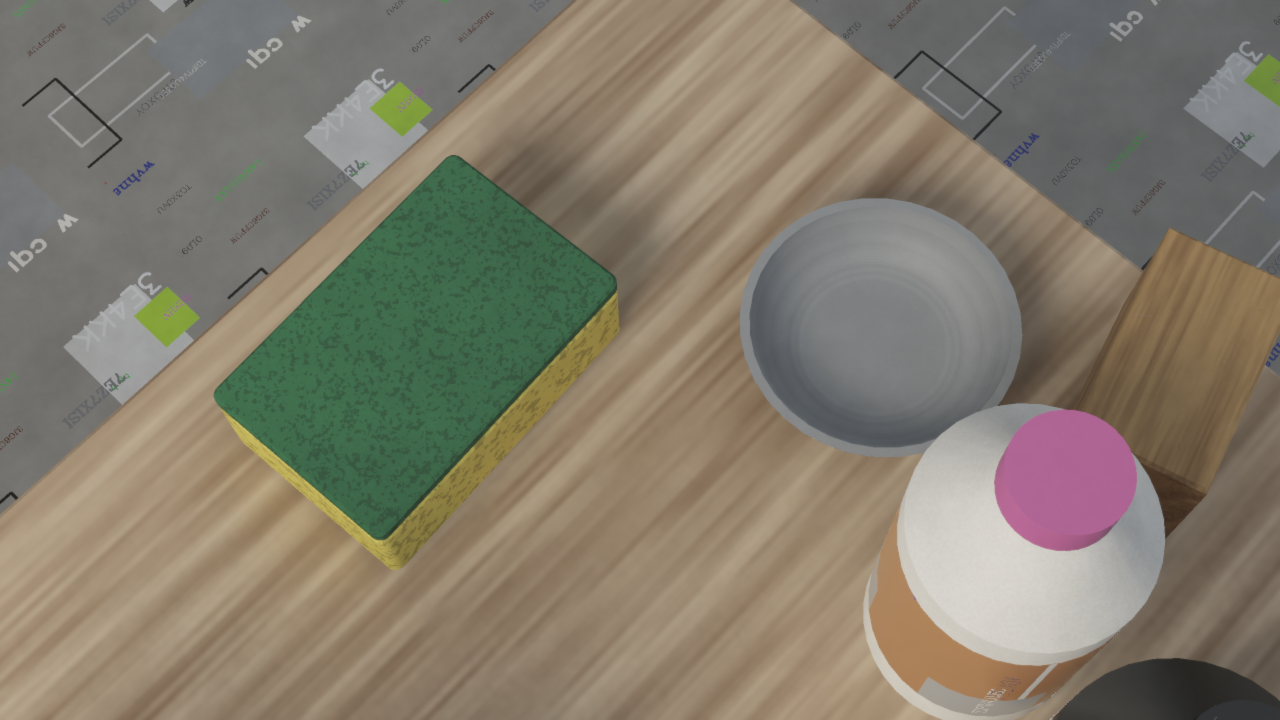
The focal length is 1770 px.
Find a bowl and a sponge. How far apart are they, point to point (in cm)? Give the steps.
Bowl: pixel (879, 326), depth ≈ 56.1 cm
Sponge: pixel (422, 359), depth ≈ 52.1 cm
Gap across the image ≈ 14.0 cm
Depth gap = 56.1 - 52.1 = 4.0 cm
Straight-line distance = √(gap across the image² + depth gap²) = √(14.0² + 4.0²) = 14.6 cm
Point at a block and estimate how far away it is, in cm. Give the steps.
Pixel: (1184, 365)
Edges: (1100, 352), (1241, 416)
Apparent size = √((1241 - 1100)² + (416 - 352)²) = 155 px
True size ≈ 4.2 cm
Depth = focal length · true size / apparent size = 1770 · 4.2 / 155 = 48.0 cm
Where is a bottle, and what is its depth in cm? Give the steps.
Pixel: (1011, 561)
Edges: (915, 470), (1097, 651)
Apparent size = √((1097 - 915)² + (651 - 470)²) = 257 px
True size ≈ 6.2 cm
Depth = focal length · true size / apparent size = 1770 · 6.2 / 257 = 42.7 cm
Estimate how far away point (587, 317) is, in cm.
52.7
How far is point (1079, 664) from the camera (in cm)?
45.8
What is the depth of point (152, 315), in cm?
142.1
